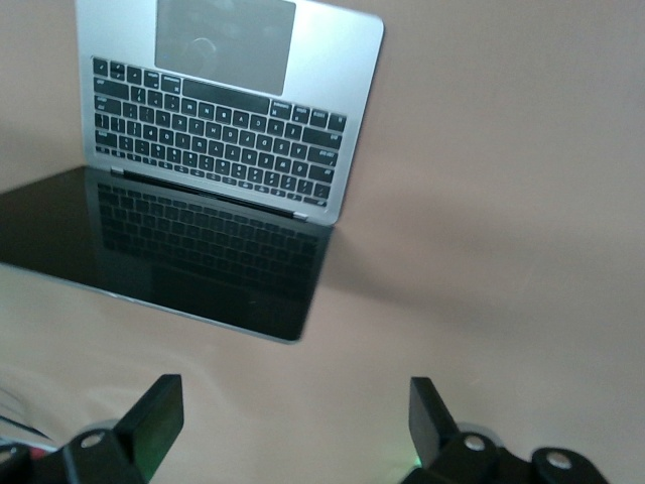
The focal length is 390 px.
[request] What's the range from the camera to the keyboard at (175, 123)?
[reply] About 42 cm from the camera.
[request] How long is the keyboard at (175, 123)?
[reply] It comes to about 27 cm.
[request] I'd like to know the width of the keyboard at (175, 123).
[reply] I'd put it at 10 cm.
